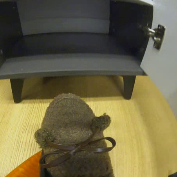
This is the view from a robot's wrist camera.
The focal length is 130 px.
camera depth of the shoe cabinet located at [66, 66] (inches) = 9.9
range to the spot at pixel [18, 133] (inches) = 9.0
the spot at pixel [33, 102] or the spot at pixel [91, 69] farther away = spot at pixel [33, 102]
